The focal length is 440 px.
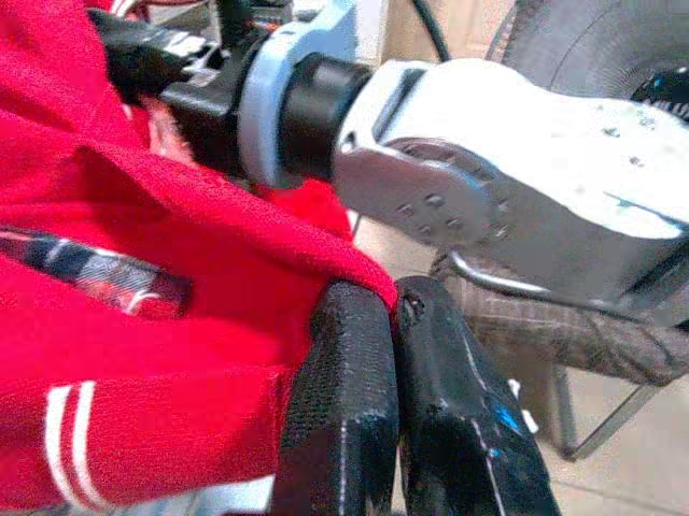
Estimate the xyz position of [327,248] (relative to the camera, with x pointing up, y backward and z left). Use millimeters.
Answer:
(2, -90, 4)

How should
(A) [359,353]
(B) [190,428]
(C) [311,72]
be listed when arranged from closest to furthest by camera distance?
(A) [359,353] → (B) [190,428] → (C) [311,72]

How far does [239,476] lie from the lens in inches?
4.12

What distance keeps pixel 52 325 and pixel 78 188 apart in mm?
44

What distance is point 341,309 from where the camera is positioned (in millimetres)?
75

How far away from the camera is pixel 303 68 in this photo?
15.4 cm

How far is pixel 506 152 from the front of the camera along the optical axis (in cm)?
12.7

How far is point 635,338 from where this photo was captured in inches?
25.33

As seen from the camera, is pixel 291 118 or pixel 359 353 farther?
pixel 291 118

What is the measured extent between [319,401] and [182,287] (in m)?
0.08

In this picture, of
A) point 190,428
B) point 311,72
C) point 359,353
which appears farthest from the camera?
point 311,72

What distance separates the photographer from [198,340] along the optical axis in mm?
114

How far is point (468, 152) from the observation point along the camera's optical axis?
12.6cm

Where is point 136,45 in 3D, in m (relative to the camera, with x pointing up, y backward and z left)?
(0.085, -0.175, 0.086)

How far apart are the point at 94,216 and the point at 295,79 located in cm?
8.1

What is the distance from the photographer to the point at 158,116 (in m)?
0.17

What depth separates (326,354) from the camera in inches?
2.61

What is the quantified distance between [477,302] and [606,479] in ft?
1.61

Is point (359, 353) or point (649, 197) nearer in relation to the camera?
point (359, 353)

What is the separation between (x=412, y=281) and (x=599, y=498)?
3.240ft

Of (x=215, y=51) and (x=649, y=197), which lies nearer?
(x=649, y=197)

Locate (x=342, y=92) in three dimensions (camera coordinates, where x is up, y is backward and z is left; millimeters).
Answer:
(57, -151, 2)

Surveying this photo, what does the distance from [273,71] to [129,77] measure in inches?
3.01
